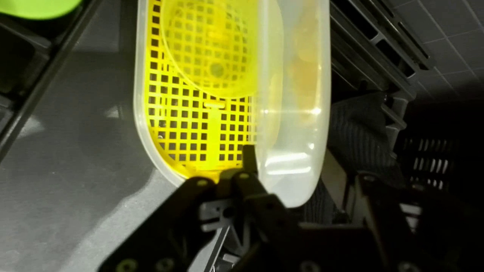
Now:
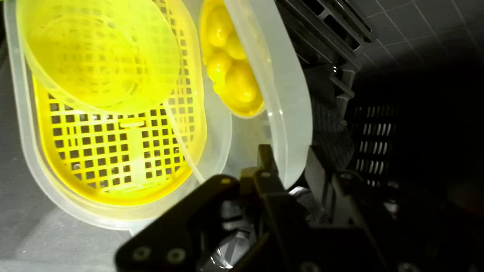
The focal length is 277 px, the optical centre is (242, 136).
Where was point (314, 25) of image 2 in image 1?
[365, 49]
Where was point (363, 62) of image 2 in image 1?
[417, 91]
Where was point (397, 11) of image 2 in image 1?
[462, 38]
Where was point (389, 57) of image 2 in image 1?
[447, 87]
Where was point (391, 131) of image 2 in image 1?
[448, 169]
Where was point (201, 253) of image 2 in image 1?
on the gripper
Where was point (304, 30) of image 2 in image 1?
[354, 54]
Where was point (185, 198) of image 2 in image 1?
on the gripper
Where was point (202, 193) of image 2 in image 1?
on the gripper
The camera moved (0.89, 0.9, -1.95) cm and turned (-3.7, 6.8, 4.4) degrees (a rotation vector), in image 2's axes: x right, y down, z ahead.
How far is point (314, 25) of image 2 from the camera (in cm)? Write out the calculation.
Same point in image 1: (365, 49)
Lens distortion: small
Without the rotation = (365, 49) rotated by (3.7, -6.8, -4.4) degrees = (322, 25)
Shift in x = 322 - 314 = 8 px, too small to triangulate
Depth ≈ 45.9 cm
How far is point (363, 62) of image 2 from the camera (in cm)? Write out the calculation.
Same point in image 1: (417, 91)
Lens distortion: small
Without the rotation = (417, 91) rotated by (3.7, -6.8, -4.4) degrees = (372, 64)
Shift in x = 372 - 363 = 9 px, too small to triangulate
Depth ≈ 65.5 cm
